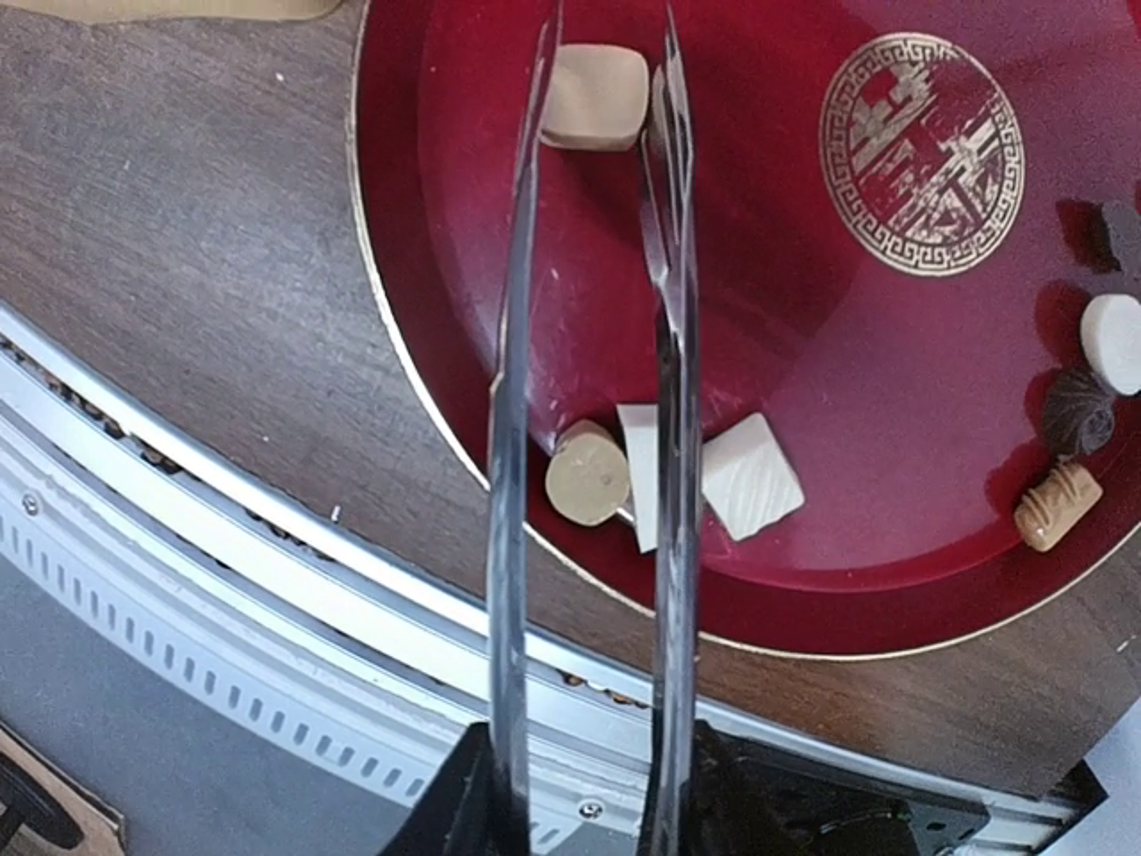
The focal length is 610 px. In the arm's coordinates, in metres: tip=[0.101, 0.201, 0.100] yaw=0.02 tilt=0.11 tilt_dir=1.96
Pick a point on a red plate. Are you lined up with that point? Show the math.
Red plate: pixel (894, 147)
Going straight down, the gripper lands at: (597, 548)
Offset right in the picture ≈ 0.082 m
Offset up in the picture ≈ 0.107 m
Picture right, in the arm's axes = (cos(yaw), sin(yaw)) = (cos(0.02), sin(0.02)) = (1.000, 0.020)
Picture up, in the arm's axes = (-sin(yaw), cos(yaw)) = (-0.020, 1.000)
Move = offset right × picture right + offset up × picture up = 0.082 × (1.000, 0.020) + 0.107 × (-0.020, 1.000) = (0.080, 0.109) m
New position = tip + move = (0.101, 0.201) + (0.080, 0.109) = (0.181, 0.310) m
Distance to move = √(0.080² + 0.109²) = 0.135 m
Lined up (within 0.02 m)? 0.135 ≥ 0.02, so no
